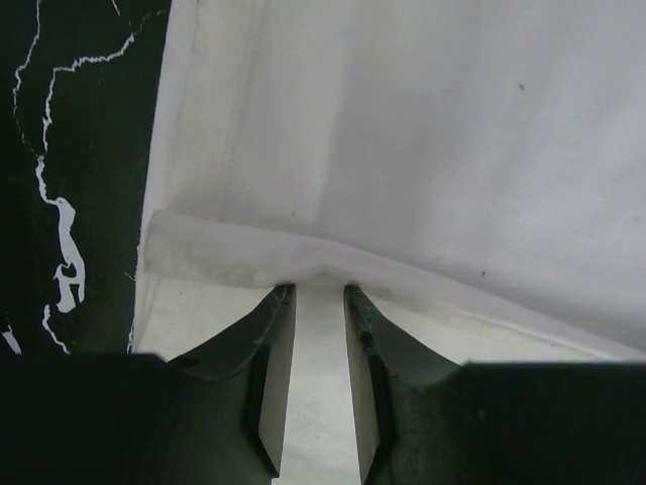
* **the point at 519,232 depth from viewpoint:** 0.143 m
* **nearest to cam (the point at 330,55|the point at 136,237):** the point at 330,55
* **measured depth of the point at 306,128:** 0.136 m
